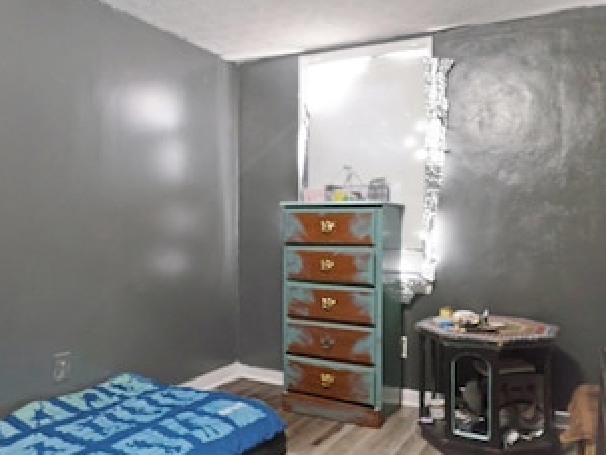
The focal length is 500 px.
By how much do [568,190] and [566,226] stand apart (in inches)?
7.7

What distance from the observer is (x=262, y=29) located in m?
3.06

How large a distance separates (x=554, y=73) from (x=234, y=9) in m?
1.79

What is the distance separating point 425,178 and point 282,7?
4.21ft

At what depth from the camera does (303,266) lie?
3.00 meters

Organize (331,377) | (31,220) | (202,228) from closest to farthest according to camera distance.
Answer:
1. (31,220)
2. (331,377)
3. (202,228)

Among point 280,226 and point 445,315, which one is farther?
point 280,226

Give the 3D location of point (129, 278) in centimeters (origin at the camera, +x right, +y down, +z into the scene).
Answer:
(-99, 29, 289)

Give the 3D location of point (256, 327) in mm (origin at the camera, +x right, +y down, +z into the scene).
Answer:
(-332, 716, 3618)

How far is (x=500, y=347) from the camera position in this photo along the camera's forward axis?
90.2 inches

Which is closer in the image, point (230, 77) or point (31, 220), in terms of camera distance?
point (31, 220)

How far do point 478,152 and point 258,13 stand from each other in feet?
4.88

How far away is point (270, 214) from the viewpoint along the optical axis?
3.58 meters

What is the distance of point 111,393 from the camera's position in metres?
2.58

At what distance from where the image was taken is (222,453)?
2025 millimetres

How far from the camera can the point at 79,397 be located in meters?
2.48

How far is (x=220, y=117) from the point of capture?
11.7 ft

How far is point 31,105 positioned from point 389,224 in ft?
6.38

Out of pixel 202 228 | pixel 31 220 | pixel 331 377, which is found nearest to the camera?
pixel 31 220

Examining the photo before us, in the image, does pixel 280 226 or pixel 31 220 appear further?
pixel 280 226

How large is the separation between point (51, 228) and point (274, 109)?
5.65ft

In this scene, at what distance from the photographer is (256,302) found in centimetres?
362

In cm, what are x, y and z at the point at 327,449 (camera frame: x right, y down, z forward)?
(12, 110, 249)
